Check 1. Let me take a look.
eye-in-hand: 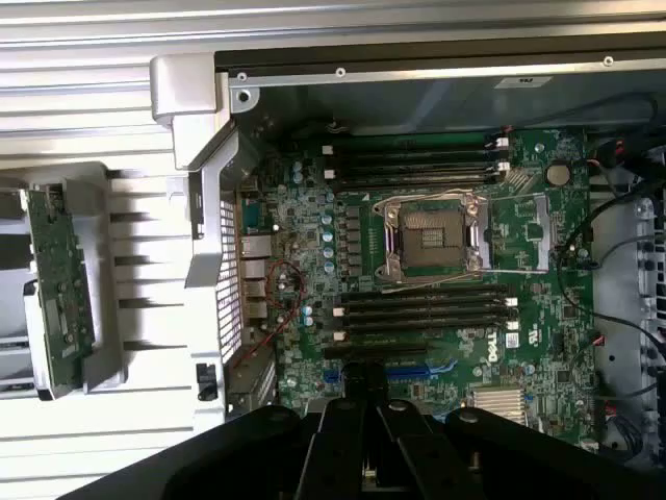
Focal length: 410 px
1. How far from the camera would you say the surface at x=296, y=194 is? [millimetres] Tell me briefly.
Maybe 357 mm.
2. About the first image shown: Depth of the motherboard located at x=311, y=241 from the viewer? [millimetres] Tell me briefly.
Depth: 358 mm.
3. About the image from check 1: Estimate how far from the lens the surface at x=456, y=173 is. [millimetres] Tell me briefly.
It's roughly 354 mm from the lens.
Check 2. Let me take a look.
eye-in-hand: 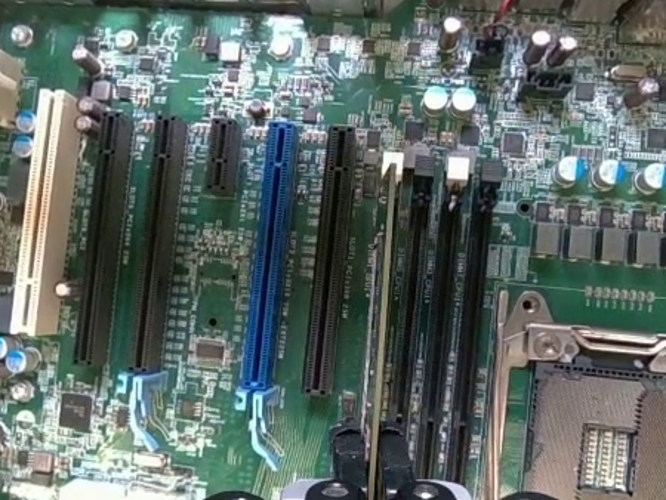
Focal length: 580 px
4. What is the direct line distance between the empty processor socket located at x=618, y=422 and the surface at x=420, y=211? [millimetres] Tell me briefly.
93 mm
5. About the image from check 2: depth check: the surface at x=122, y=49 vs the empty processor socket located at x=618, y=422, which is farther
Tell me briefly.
The more distant is the surface at x=122, y=49.
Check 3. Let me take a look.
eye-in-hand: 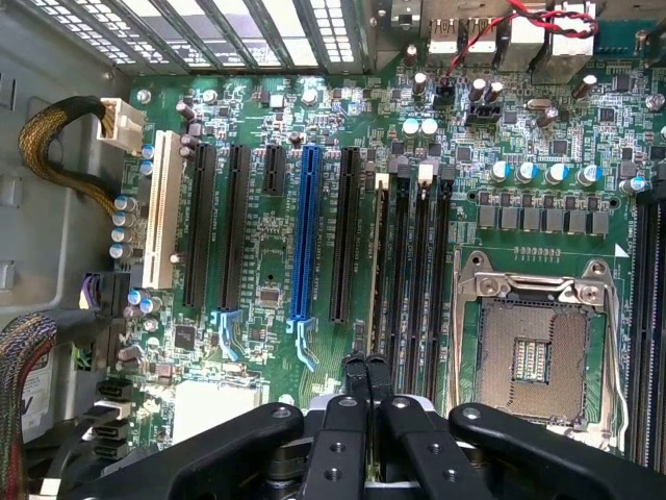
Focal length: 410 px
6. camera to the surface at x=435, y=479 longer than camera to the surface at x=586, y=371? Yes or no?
No
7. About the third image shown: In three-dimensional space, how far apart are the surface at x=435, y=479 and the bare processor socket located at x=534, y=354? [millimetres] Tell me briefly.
They're about 146 mm apart.
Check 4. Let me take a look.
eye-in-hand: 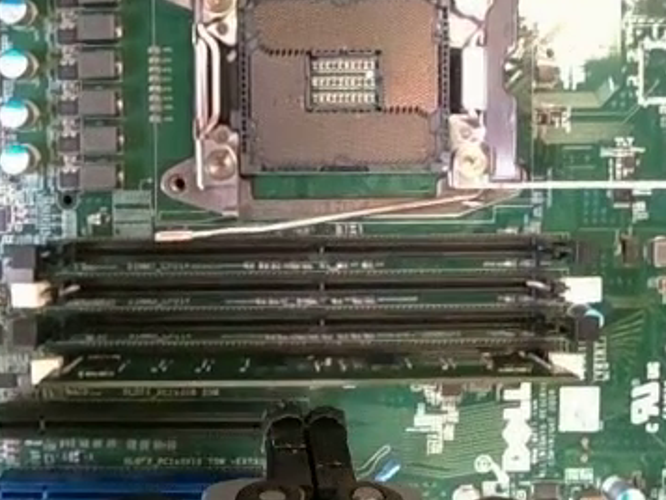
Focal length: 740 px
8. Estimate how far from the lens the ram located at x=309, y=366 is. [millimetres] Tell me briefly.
205 mm, roughly.
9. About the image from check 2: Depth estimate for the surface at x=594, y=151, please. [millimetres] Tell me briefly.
196 mm or so.
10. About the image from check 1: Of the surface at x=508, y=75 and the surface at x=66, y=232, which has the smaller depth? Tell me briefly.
the surface at x=508, y=75
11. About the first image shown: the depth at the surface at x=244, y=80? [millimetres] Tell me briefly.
Estimated at 207 mm.
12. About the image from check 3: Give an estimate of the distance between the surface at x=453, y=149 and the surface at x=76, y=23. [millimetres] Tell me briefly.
Roughly 191 mm.
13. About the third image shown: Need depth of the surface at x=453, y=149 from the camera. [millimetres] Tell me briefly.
209 mm or so.
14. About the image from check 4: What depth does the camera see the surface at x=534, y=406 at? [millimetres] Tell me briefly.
It's about 220 mm away.
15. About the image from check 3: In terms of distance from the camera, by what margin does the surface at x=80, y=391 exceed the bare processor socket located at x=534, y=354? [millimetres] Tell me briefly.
30 mm, approximately.
